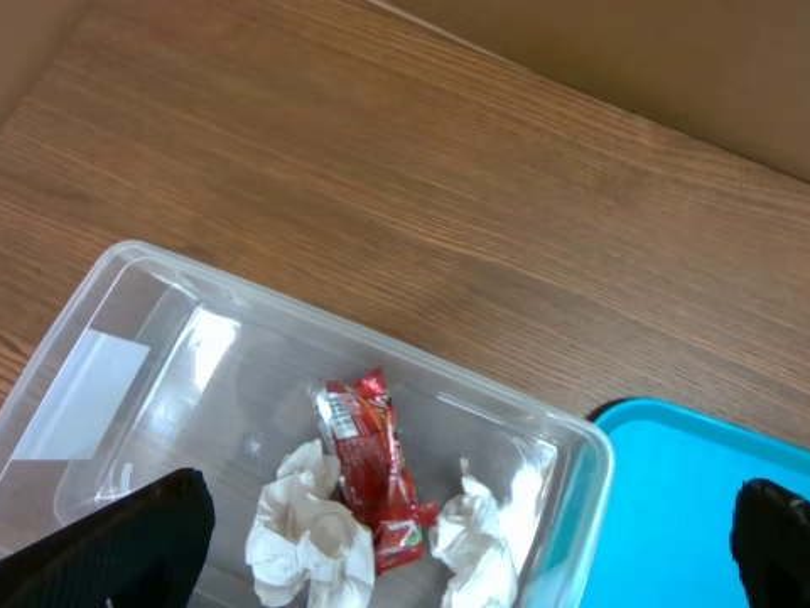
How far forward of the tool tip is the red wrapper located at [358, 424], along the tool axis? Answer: 218 millimeters
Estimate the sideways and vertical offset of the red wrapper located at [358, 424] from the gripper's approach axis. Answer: 76 millimeters left; 156 millimeters down
